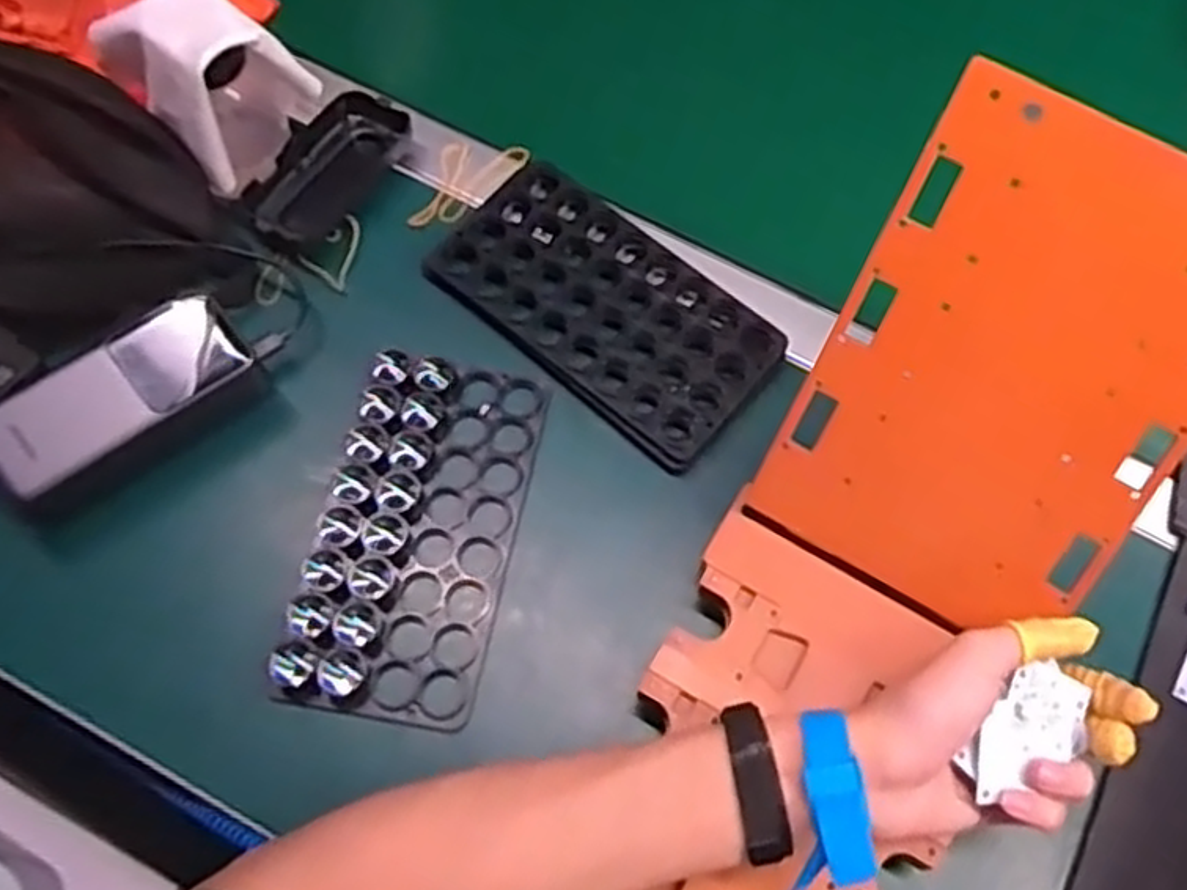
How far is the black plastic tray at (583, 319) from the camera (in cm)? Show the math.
Opposite edges: (482, 204), (740, 411)
Physical size ≈ 19.2 cm
Size in pixels = √((740 - 482)² + (411 - 204)²) = 331 px
Focal length ≈ 1040 px
Depth = focal length · physical size / size in pixels = 1040 · 19.2 / 331 = 60.3 cm
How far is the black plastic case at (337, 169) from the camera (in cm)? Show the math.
Opposite edges: (378, 100), (272, 239)
Physical size ≈ 10.6 cm
Size in pixels = √((378 - 272)² + (239 - 100)²) = 175 px
Depth = focal length · physical size / size in pixels = 1040 · 10.6 / 175 = 63.0 cm
